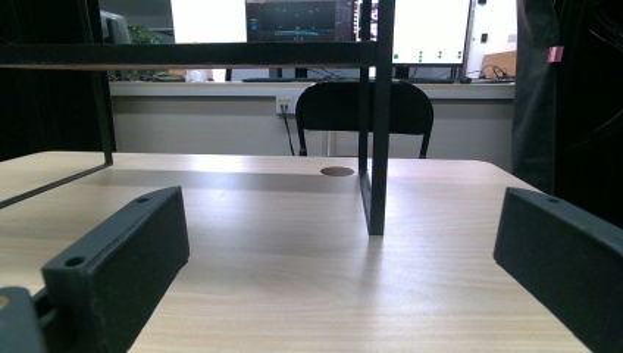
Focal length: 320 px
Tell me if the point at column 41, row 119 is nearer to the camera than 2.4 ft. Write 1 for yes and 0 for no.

0

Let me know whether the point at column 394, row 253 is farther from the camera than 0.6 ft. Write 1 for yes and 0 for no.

1

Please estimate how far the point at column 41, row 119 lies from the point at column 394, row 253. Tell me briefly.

Somewhere around 5.0 ft.

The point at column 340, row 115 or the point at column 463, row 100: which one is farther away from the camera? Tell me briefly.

The point at column 463, row 100, I'd say.

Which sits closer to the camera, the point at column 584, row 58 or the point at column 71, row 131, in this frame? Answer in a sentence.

The point at column 584, row 58 is in front.

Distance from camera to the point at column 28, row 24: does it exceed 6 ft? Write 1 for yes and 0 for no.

0

